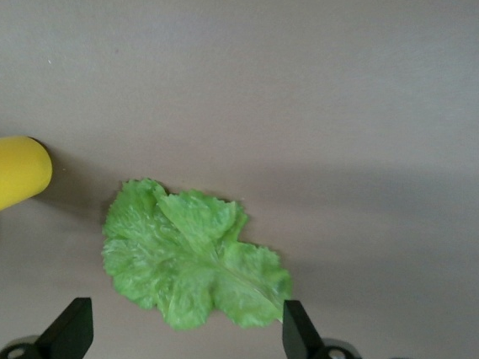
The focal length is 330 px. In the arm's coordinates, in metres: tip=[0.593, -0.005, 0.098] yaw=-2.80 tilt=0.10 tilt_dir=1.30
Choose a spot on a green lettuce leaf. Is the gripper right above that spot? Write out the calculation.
Green lettuce leaf: at (174, 256)
Spot straight below the gripper: (203, 244)
Offset right in the picture ≈ -0.023 m
Offset up in the picture ≈ -0.013 m
Picture right, in the arm's axes = (cos(yaw), sin(yaw)) = (cos(-2.80), sin(-2.80)) = (-0.942, -0.335)
Picture up, in the arm's axes = (-sin(yaw), cos(yaw)) = (0.335, -0.942)
Move = offset right · picture right + offset up · picture up = -0.023 · (-0.942, -0.335) + (-0.013) · (0.335, -0.942) = (0.017, 0.020) m
Target = tip + move = (0.593, -0.005) + (0.017, 0.020) = (0.610, 0.015) m
Length of the move = √(0.017² + 0.020²) = 0.026 m
Lined up (within 0.02 m)? 0.026 ≥ 0.02, so no
